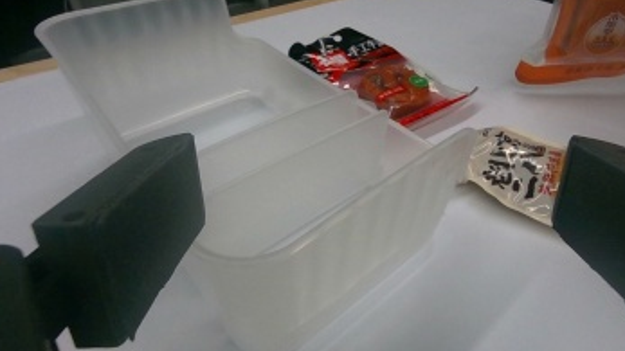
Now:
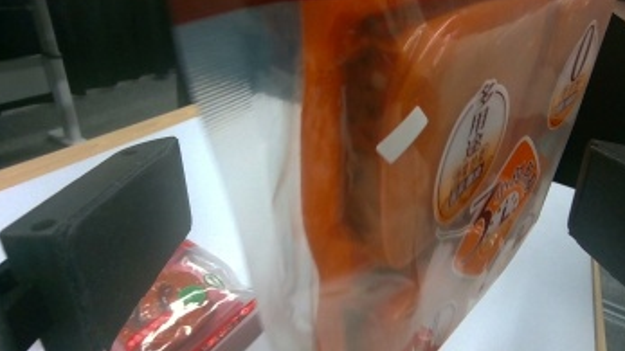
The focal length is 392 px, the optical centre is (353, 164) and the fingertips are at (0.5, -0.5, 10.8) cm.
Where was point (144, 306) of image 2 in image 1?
[388, 80]
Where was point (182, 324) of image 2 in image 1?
[414, 95]
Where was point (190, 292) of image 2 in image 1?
[417, 79]
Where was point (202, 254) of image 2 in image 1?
[414, 64]
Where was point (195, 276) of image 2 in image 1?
[416, 73]
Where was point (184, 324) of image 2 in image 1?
[415, 95]
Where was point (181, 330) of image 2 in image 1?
[413, 97]
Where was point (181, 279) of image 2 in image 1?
[408, 72]
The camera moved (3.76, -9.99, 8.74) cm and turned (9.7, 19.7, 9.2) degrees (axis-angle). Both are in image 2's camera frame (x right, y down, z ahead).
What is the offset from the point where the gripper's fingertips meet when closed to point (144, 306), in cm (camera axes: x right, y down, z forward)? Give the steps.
In image 1: (388, 80)
Lens distortion: small
With the camera's turn undone = (388, 80) rotated by (-9.7, -19.7, -9.2) degrees = (243, 153)
Parallax in y = 153 - 306 = -153 px
Pixels from centre = 153 - 164 = -11 px
Depth = (focal length * move down - pixels from centre * move ahead) / parallax = (392 * (-9.99) - (-11) * 8.74) / (-153) = (-3916.08 - (-96.14)) / (-153) = -3819.94 / (-153) = 25.0 cm
Right of the camera ≈ -13.4 cm
Down from the camera ≈ 9.2 cm
From the fingertips = (right, down, depth) - fingertips = (-13.4, 9.2, 25.0) - (0.5, -0.5, 10.8) = (-13.9, 9.7, 14.2) cm
Between the fingers? no
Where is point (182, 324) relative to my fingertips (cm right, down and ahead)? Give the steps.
In image 1: (414, 95)
Lens distortion: small
With the camera's turn undone = (414, 95) rotated by (-9.7, -19.7, -9.2) degrees = (272, 164)
Parallax in y = 164 - 324 = -160 px
Pixels from centre = 164 - 164 = 0 px
Depth = (focal length * move down - pixels from centre * move ahead) / parallax = (392 * (-9.99) - 0 * 8.74) / (-160) = (-3916.08 - 0) / (-160) = -3916.08 / (-160) = 24.5 cm
Right of the camera = (x - centre x) * depth / focal length = (182 - 353) * 24.5 / 392 = -10.7 cm
Down from the camera = (y - centre y) * depth / focal length = (324 - 164) * 24.5 / 392 = 10.0 cm
From the fingertips = (right, down, depth) - fingertips = (-10.7, 10.0, 24.5) - (0.5, -0.5, 10.8) = (-11.2, 10.5, 13.7) cm
Between the fingers? no
